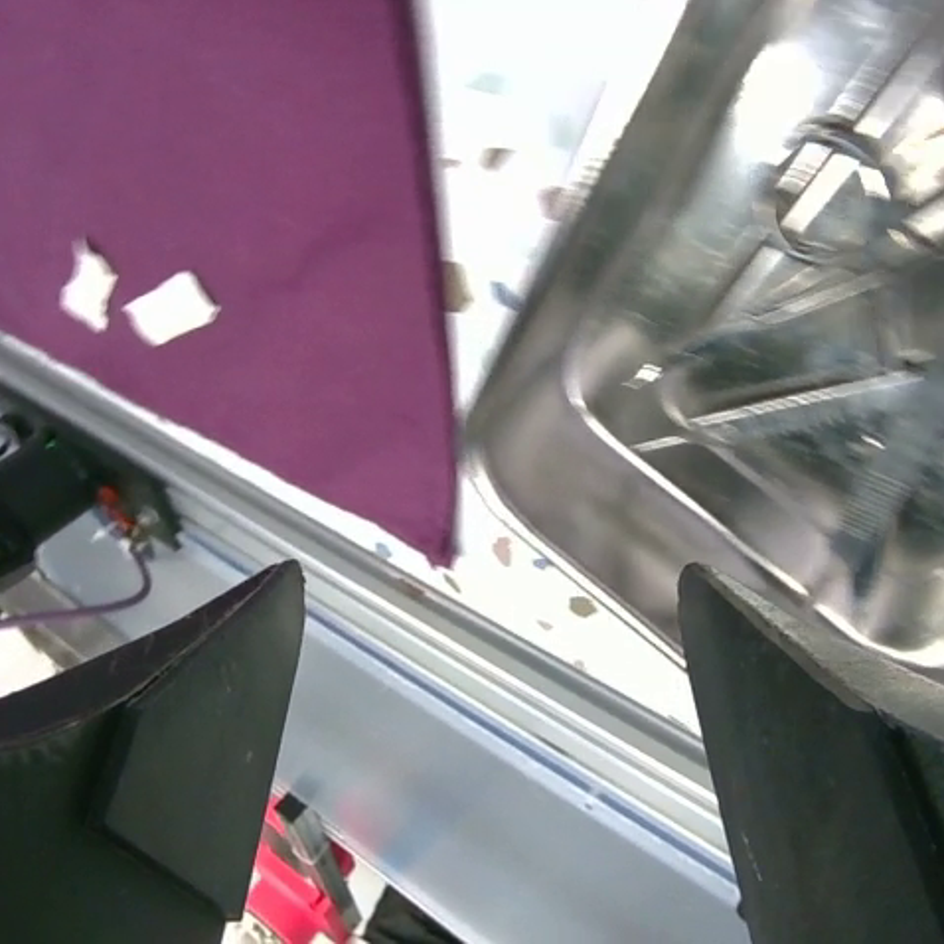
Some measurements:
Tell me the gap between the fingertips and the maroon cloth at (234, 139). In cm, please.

19.4 cm.

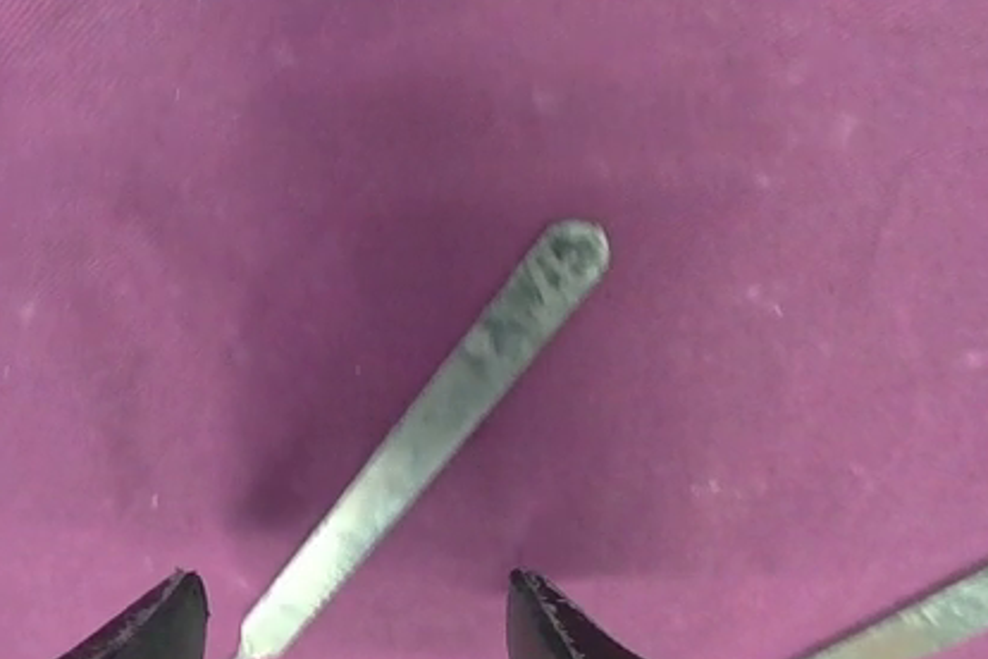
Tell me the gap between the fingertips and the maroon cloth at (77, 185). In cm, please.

7.2 cm.

